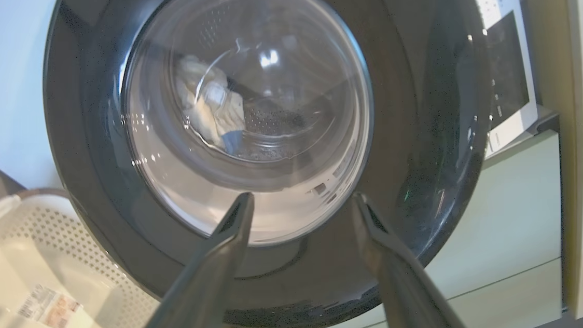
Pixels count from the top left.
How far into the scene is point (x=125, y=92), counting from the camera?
12.7 inches
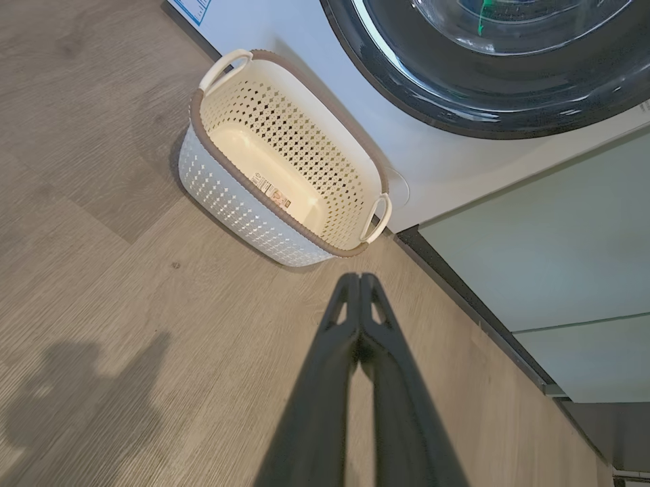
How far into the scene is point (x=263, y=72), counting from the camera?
19.5 inches
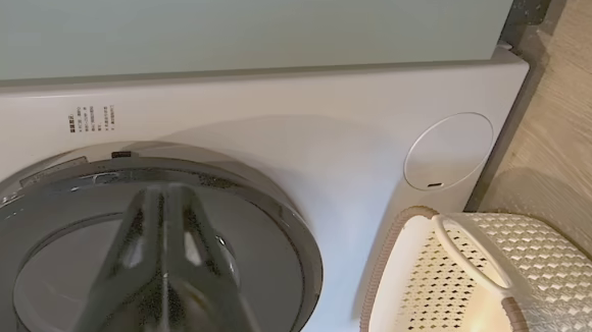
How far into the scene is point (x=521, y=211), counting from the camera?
27.0 inches
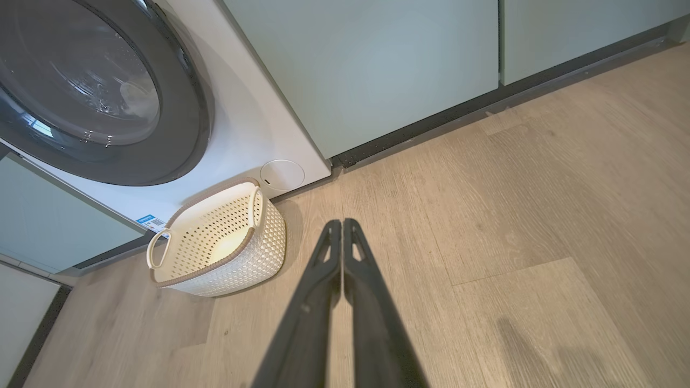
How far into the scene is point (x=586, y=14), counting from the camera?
18.0 inches
